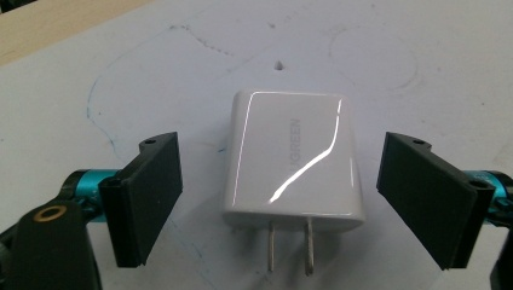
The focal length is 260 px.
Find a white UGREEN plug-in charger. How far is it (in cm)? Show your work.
Position in the image: (293, 189)
Edge pixels: (226, 179), (359, 186)
Span in the image = √((359 − 226)² + (186 − 179)²) = 133 px
Physical span ≈ 4.4 cm
Distance = focal length × physical span ÷ span in the image = 260 × 4.4 ÷ 133 = 8.6 cm
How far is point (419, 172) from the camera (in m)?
0.077
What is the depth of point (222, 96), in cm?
13.3
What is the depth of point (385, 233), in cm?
10.4
